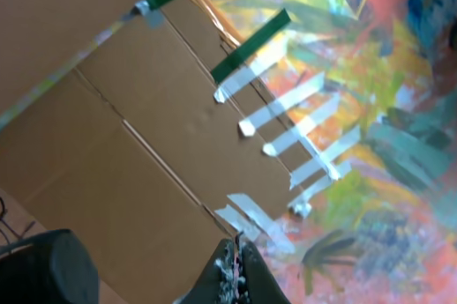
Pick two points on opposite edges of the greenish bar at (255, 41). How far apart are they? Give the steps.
Real size ≈ 32.2 cm
Opposite edges: (213, 78), (287, 14)
Size in pixels = √((287 − 213)² + (78 − 14)²) = 98 px
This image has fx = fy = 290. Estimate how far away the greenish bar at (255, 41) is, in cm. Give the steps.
Depth = focal length × real size ÷ size in pixels = 290 × 32.2 ÷ 98 = 95.3 cm
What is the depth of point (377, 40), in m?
0.99
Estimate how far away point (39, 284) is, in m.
0.18
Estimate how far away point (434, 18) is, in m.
1.00
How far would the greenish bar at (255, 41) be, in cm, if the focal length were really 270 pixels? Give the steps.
Depth = focal length × real size ÷ size in pixels = 270 × 32.2 ÷ 98 = 88.7 cm
